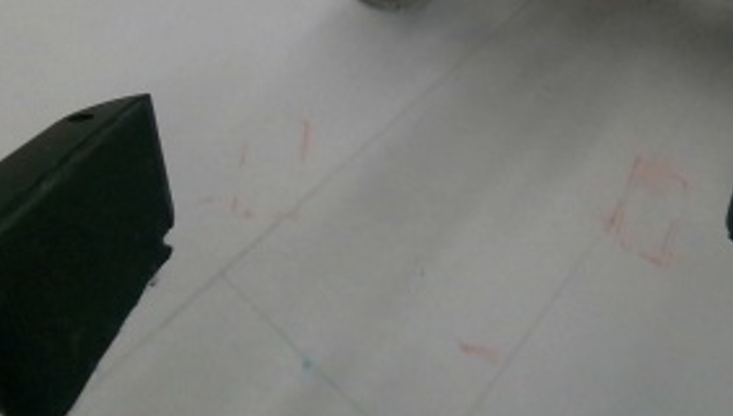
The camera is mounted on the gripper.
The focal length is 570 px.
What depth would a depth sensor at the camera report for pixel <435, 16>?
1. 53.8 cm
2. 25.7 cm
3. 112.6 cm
2

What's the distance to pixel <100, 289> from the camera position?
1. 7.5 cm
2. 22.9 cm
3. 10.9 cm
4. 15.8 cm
1

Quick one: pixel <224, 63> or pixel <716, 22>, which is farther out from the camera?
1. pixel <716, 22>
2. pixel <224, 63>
1

